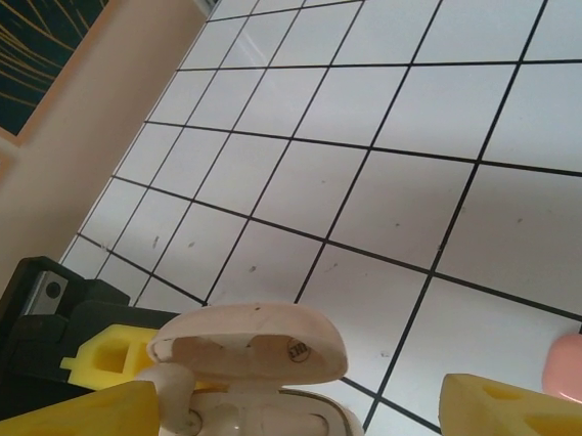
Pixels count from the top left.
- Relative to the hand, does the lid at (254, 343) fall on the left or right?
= left
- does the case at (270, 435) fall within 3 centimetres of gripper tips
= Yes.
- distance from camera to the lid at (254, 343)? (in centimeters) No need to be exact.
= 11
